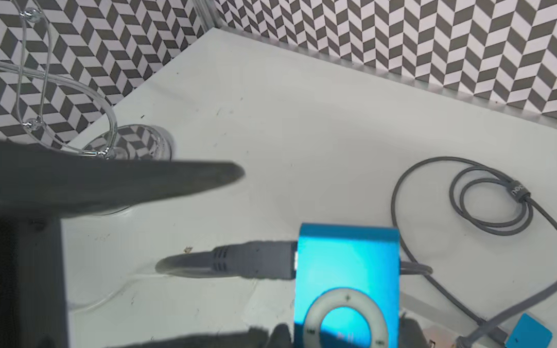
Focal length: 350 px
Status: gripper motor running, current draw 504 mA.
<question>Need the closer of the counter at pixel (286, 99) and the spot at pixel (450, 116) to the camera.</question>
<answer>The spot at pixel (450, 116).</answer>
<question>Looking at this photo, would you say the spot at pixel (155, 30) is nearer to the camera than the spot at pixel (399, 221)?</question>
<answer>No.</answer>
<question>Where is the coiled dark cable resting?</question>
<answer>On the white surface</answer>
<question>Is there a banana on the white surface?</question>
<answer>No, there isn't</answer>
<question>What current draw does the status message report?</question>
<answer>The reported current draw is 504 mA.</answer>
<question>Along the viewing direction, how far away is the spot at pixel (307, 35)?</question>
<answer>606 mm.</answer>
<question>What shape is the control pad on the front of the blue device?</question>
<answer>A round ring</answer>
